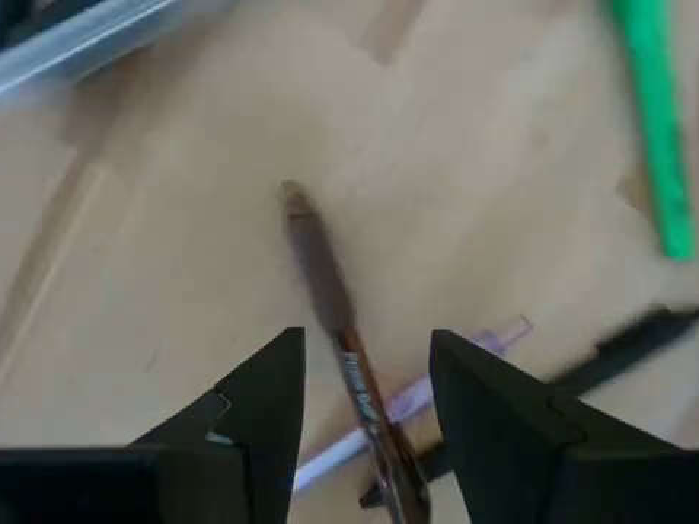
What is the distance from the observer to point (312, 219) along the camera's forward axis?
0.145 meters

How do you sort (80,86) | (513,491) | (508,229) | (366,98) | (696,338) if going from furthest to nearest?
(696,338) > (508,229) > (366,98) > (80,86) > (513,491)

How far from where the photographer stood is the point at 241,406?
2.65 inches

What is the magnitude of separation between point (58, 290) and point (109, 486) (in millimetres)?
120

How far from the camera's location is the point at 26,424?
0.456 ft

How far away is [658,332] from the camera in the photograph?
0.611 feet

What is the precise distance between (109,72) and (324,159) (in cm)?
6.4

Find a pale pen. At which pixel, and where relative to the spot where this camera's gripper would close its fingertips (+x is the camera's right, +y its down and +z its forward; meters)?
(414, 399), offset (0.019, 0.029, 0.061)

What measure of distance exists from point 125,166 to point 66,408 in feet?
0.254

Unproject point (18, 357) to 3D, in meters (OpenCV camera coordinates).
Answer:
(-0.099, 0.028, 0.134)

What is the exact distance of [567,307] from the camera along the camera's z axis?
18.0cm

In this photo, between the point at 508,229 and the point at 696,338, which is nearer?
the point at 508,229

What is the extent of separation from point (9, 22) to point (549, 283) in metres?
0.183

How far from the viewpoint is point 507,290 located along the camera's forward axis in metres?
0.171

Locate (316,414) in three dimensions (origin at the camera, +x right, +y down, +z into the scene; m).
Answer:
(-0.012, 0.053, 0.163)

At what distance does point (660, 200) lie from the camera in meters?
0.174

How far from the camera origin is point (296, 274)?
15.0cm

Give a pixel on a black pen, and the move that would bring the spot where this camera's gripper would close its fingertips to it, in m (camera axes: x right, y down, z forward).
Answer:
(613, 361), offset (0.097, 0.018, 0.075)

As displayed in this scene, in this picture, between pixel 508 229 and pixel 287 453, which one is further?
pixel 508 229

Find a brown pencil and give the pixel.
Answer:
(325, 284)
